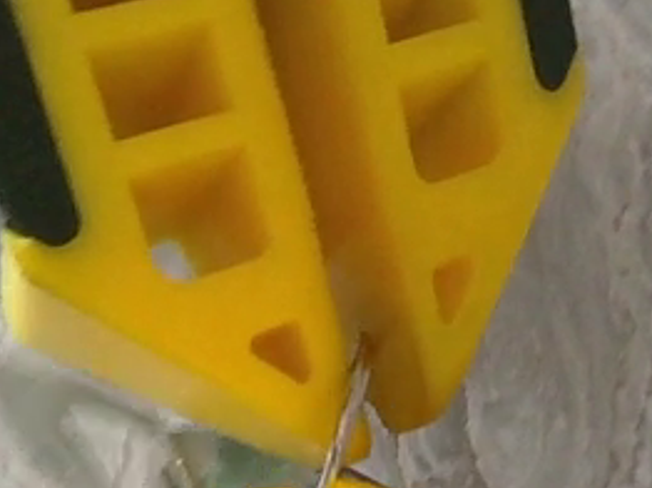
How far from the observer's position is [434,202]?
0.091 m

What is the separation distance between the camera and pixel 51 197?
76 millimetres

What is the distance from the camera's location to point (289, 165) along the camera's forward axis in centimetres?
8.6

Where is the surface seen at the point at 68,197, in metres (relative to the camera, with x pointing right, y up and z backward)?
(-0.020, 0.004, -0.077)

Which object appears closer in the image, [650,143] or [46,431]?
[46,431]

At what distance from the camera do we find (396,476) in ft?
1.525

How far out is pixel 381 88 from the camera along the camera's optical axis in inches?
3.44

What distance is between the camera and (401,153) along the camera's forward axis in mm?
89

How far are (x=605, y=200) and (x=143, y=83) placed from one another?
549 mm

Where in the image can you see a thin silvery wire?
[349,431]

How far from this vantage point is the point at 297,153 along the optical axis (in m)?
0.094

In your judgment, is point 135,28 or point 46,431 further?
point 46,431

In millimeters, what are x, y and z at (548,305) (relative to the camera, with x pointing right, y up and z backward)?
(123, -33, -546)

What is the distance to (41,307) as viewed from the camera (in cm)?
8.0

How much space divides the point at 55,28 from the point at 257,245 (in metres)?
0.026

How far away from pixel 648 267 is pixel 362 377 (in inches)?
20.84

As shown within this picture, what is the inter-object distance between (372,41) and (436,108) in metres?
0.013

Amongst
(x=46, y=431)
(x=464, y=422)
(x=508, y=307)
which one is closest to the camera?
(x=46, y=431)
